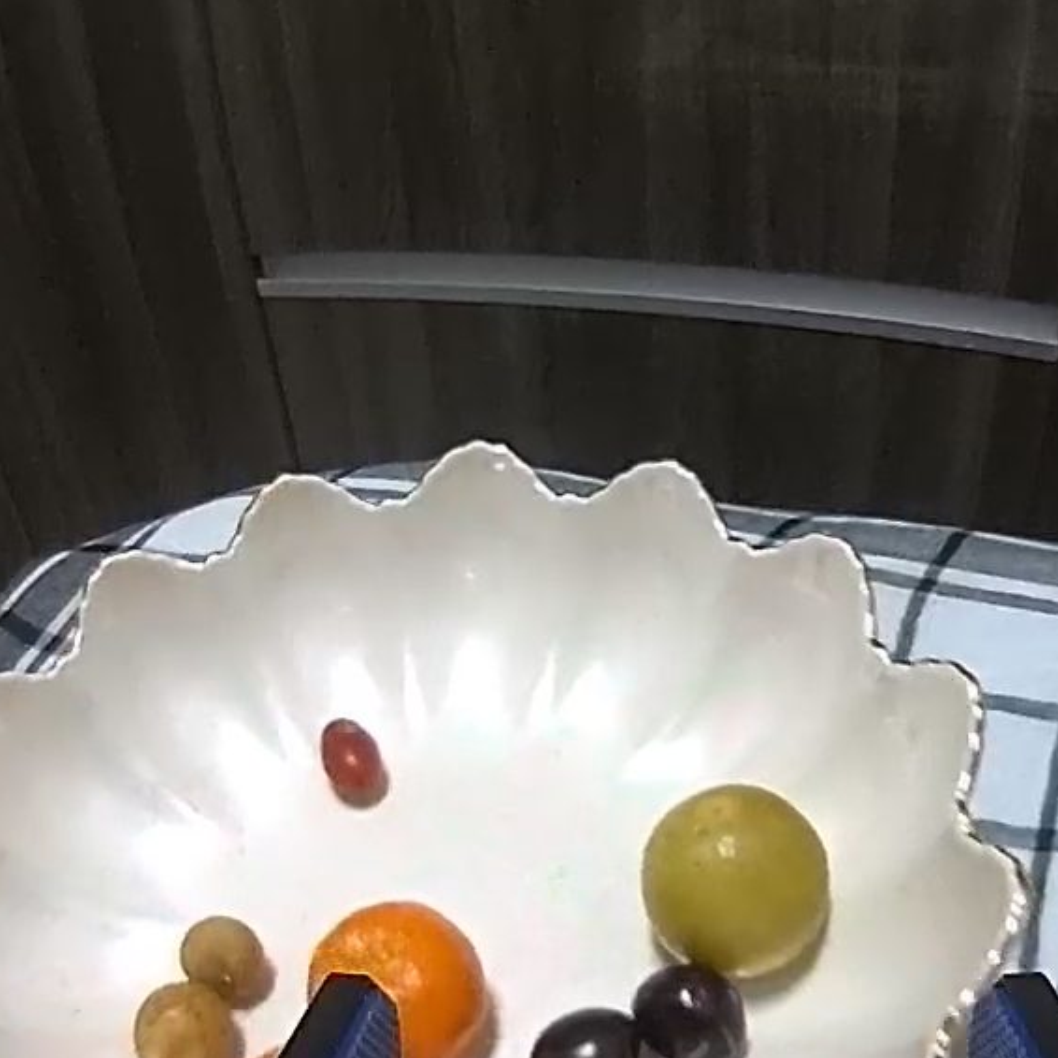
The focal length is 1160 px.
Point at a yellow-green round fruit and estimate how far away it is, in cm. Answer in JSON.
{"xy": [735, 875], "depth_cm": 26.8}
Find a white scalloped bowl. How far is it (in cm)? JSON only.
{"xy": [548, 664], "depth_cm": 36.2}
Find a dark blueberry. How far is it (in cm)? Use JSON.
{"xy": [692, 1027], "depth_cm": 26.0}
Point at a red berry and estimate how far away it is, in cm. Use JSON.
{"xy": [350, 756], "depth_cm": 33.4}
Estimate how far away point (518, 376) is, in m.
0.81
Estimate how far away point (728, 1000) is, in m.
0.26
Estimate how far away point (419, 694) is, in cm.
36.2
